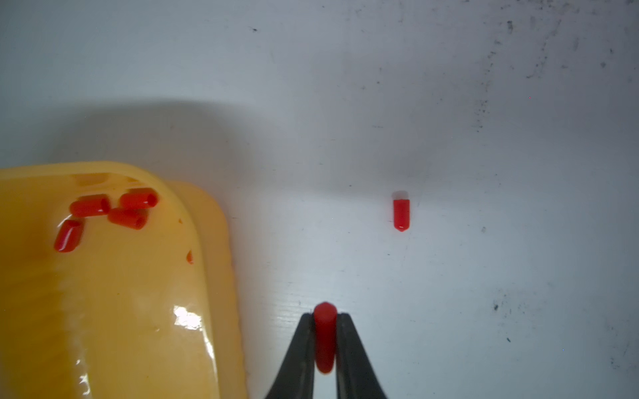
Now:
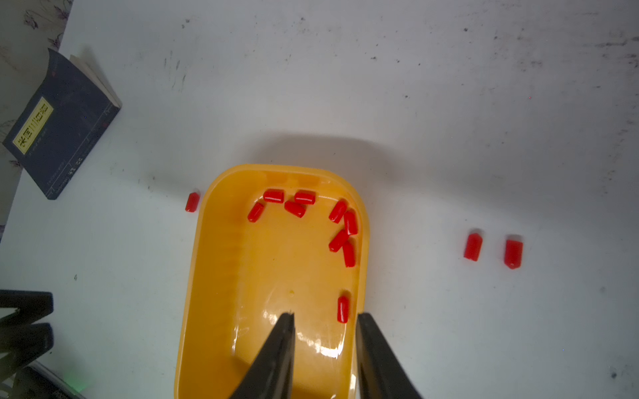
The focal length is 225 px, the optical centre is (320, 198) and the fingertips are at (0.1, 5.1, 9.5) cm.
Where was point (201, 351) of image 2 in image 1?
out of view
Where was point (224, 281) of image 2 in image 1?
[48, 343]
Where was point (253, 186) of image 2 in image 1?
[53, 198]
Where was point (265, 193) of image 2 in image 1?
[74, 205]
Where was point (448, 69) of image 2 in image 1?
out of view
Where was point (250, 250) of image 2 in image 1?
[76, 290]
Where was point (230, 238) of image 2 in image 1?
[37, 283]
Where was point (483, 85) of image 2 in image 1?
[348, 7]
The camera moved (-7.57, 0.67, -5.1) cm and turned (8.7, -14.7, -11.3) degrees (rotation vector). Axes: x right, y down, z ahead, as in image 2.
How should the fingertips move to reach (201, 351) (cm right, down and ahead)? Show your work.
In image 1: out of view, so can't triangulate
Estimated depth: about 22.9 cm
Right of the camera: about -12.2 cm
Down from the camera: about 14.6 cm
From the fingertips = (right, down, depth) - fingertips = (-12.2, 14.6, 22.9) - (0.1, 5.1, 9.5) = (-12.3, 9.5, 13.4) cm
Between the fingers? no
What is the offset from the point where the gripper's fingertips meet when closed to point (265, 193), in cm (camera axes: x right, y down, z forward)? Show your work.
In image 1: (74, 205)
Lens distortion: small
Corrected for the turn = (74, 205) rotated by (-8.7, 14.7, 11.3) degrees = (174, 201)
Parallax in x = 174 - 265 = -91 px
Pixels from centre = 174 - 320 = -146 px
Depth = (focal length * move right - pixels from centre * move ahead) / parallax = (225 * (-7.57) - (-146) * (-5.1)) / (-91) = (-1703.25 - 744.6) / (-91) = -2447.85 / (-91) = 26.9 cm
Right of the camera = (x - centre x) * depth / focal length = (265 - 320) * 26.9 / 225 = -6.6 cm
Down from the camera = (y - centre y) * depth / focal length = (193 - 198) * 26.9 / 225 = -0.6 cm
From the fingertips = (right, down, depth) - fingertips = (-6.6, -0.6, 26.9) - (0.1, 5.1, 9.5) = (-6.7, -5.7, 17.4) cm
Between the fingers? no
